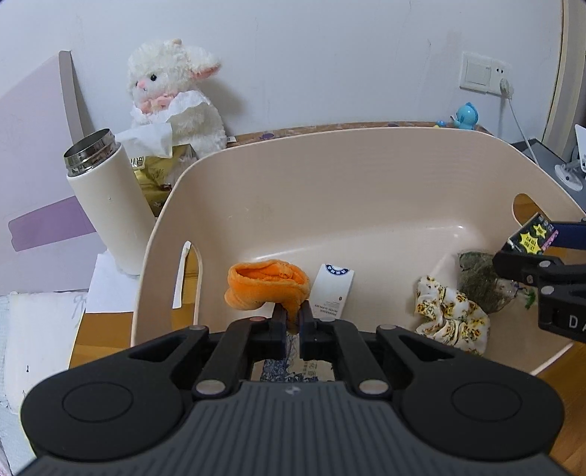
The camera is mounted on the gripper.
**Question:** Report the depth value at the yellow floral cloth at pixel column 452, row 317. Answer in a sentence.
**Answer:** It's 18.8 centimeters away.

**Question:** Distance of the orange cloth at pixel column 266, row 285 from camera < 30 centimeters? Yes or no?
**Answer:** Yes

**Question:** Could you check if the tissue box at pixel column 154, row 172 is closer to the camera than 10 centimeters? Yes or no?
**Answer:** No

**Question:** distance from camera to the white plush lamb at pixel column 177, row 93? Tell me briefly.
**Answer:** About 35.1 centimeters from the camera.

